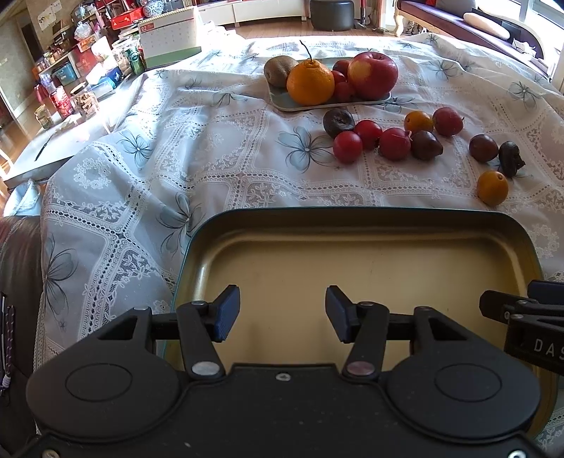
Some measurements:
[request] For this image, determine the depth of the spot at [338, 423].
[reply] I'd say 1.7 inches.
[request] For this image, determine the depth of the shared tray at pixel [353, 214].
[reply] I'd say 8.3 inches.
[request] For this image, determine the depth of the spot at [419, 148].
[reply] I'd say 10.2 inches.
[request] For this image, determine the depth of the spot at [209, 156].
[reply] I'd say 11.4 inches.
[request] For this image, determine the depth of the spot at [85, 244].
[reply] I'd say 7.1 inches.
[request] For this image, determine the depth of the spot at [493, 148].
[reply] I'd say 9.3 inches.
